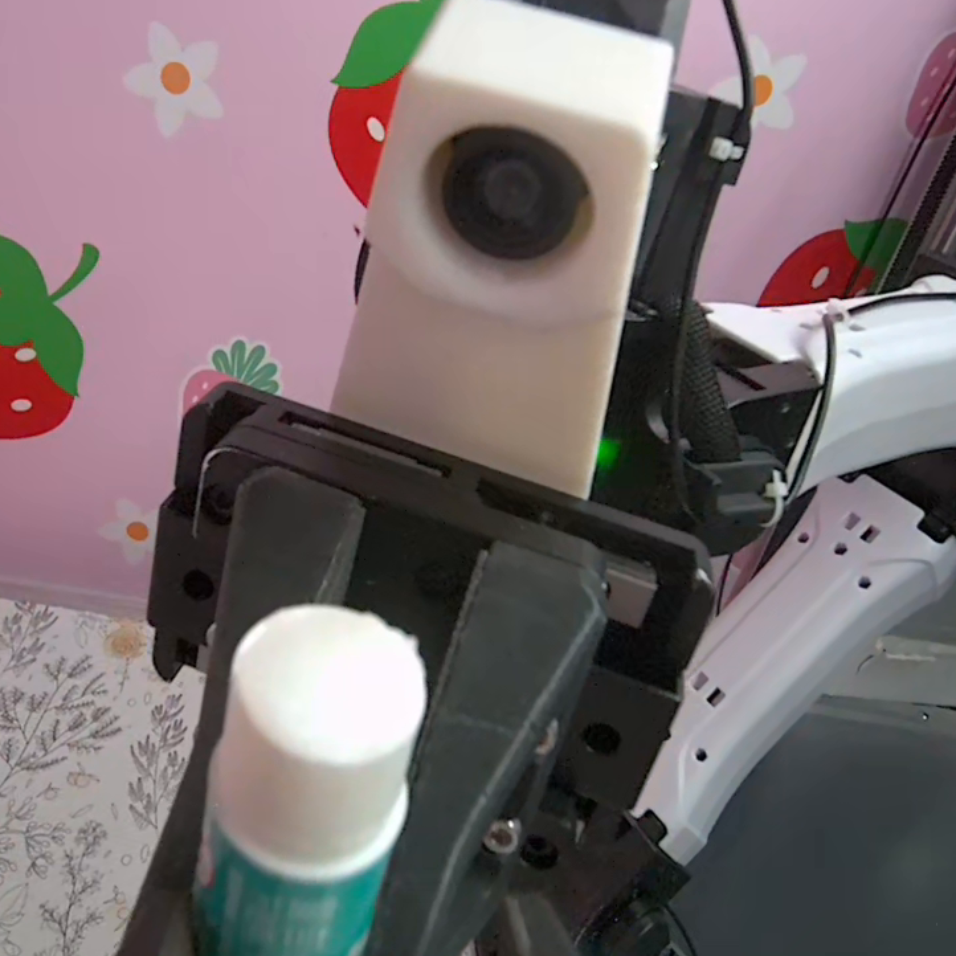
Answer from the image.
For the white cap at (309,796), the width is 1.7 cm.
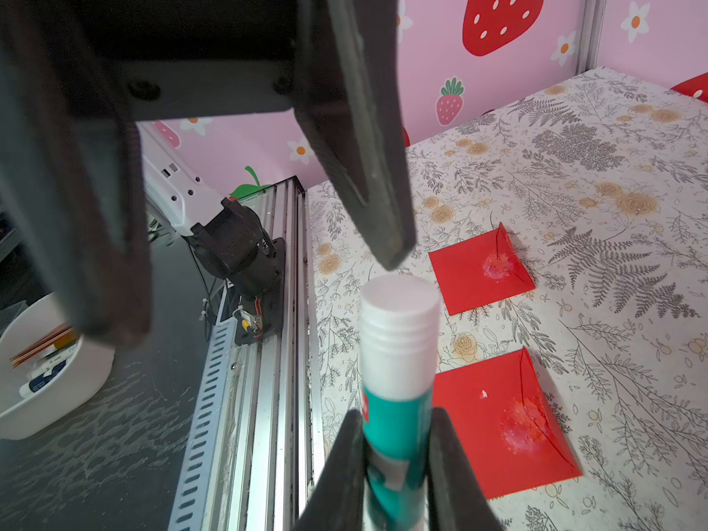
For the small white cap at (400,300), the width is 1.9 cm.
